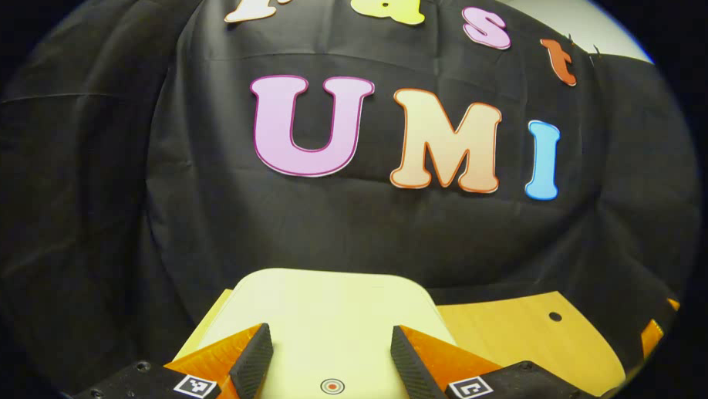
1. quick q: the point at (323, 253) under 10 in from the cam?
Nope
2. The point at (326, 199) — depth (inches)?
Estimated at 24.0 in.
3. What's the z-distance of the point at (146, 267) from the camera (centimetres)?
55.9 cm or so.
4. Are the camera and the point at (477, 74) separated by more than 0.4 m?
Yep
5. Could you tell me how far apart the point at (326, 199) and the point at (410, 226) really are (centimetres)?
Straight line: 24.0 cm.
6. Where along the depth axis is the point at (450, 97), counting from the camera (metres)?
It's 0.571 m away.
